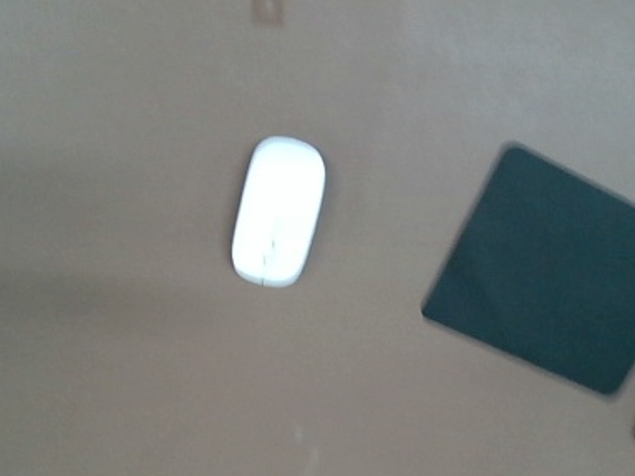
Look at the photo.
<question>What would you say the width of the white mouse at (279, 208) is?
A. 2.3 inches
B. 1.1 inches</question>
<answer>A</answer>
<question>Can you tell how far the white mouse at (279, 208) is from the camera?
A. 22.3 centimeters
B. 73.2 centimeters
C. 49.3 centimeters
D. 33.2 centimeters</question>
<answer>C</answer>
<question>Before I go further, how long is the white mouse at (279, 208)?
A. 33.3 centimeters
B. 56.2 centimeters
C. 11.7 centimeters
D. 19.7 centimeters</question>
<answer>C</answer>
